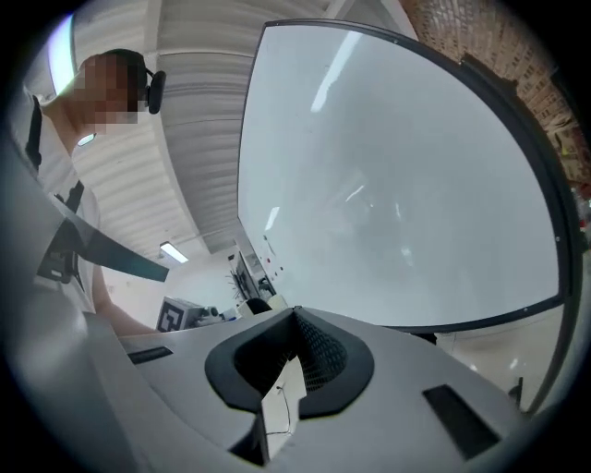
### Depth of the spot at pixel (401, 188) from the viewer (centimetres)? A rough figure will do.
Approximately 18 cm

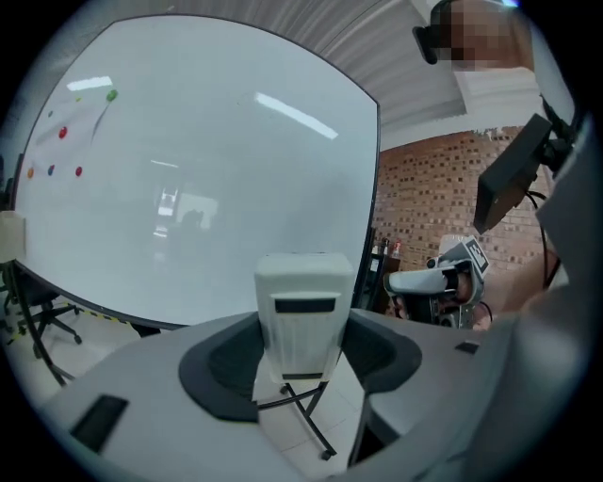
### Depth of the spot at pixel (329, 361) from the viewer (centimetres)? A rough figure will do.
Approximately 8 cm

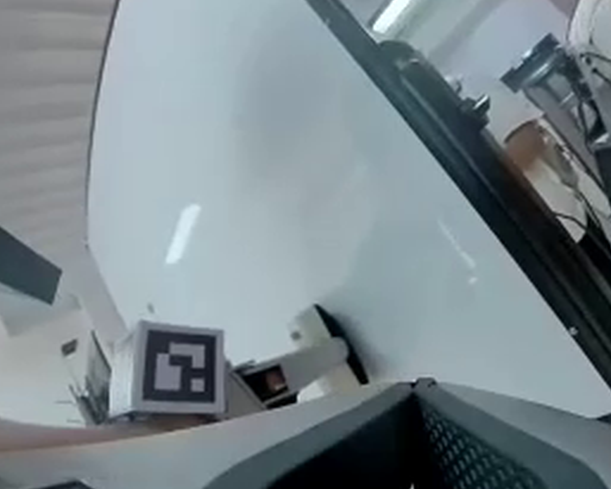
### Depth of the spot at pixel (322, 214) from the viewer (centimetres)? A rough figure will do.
Approximately 37 cm

